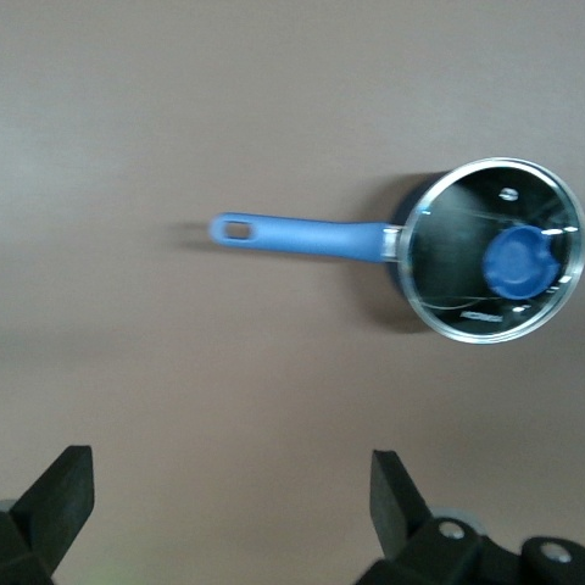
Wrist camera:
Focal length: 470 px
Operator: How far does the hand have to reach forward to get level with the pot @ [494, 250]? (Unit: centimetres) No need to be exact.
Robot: 23 centimetres
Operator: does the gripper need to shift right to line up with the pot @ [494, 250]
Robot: yes
